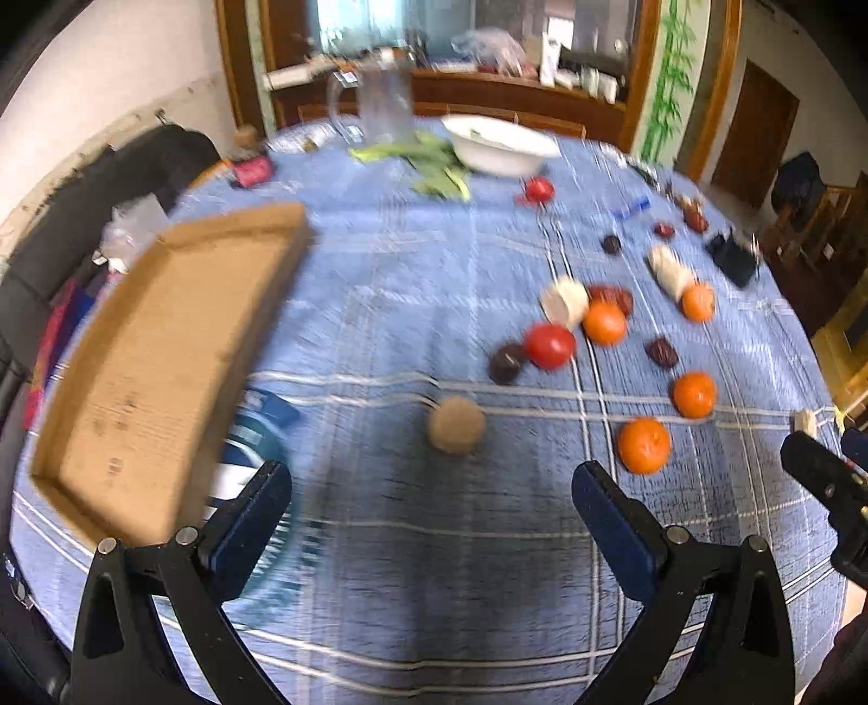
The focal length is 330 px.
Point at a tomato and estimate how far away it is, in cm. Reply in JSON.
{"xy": [549, 344], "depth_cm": 19.1}
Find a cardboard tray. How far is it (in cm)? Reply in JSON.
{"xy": [146, 397], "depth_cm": 18.3}
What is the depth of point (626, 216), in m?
0.334
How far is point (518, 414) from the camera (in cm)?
18.8
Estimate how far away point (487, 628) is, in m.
0.120
